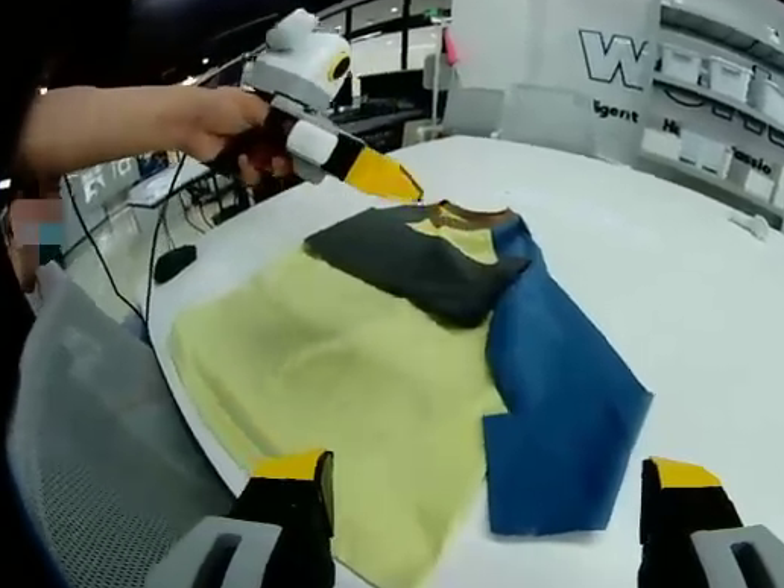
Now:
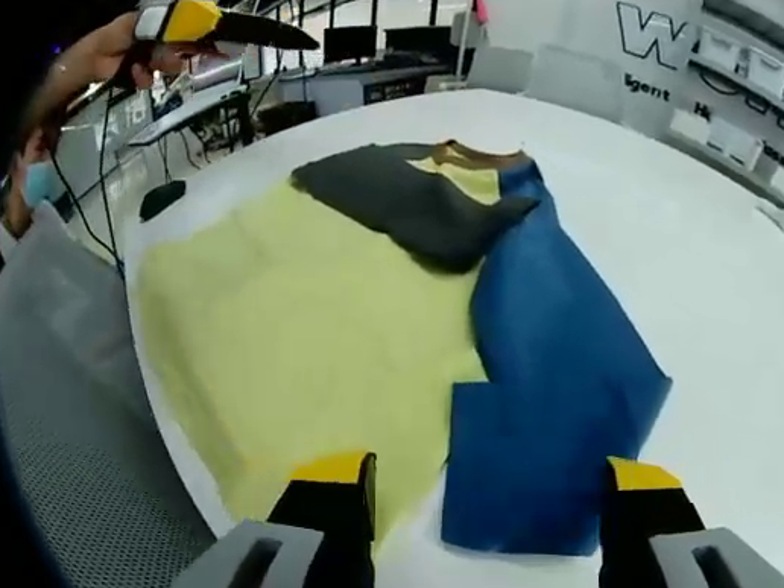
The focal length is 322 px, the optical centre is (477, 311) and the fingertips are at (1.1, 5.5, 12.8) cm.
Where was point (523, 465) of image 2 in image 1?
[545, 470]
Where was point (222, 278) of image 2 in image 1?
[255, 340]
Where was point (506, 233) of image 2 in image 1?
[507, 290]
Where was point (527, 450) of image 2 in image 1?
[547, 459]
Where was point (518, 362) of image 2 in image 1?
[531, 395]
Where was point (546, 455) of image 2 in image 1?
[561, 461]
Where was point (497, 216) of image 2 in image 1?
[497, 277]
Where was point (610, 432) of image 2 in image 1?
[608, 438]
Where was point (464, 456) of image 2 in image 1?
[499, 470]
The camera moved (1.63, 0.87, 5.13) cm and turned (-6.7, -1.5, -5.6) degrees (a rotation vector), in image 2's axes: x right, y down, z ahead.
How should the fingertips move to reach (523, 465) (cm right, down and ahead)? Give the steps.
Match in image 1: (545, 470)
Lens distortion: too large to triangulate
Depth by eye: about 14.0 cm
Right of the camera: about 2.2 cm
Down from the camera: about 7.3 cm
From the fingertips = (right, down, depth) - fingertips = (2.2, 7.3, 14.0) - (1.1, 5.5, 12.8) = (1.1, 1.8, 1.2) cm
Between the fingers? no
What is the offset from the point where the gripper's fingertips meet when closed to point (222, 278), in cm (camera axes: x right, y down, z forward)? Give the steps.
Match in image 1: (255, 340)
Lens distortion: too large to triangulate
Depth by eye: about 20.8 cm
Right of the camera: about -21.6 cm
Down from the camera: about -2.8 cm
From the fingertips = (right, down, depth) - fingertips = (-21.6, -2.8, 20.8) - (1.1, 5.5, 12.8) = (-22.7, -8.3, 8.0) cm
Between the fingers? no
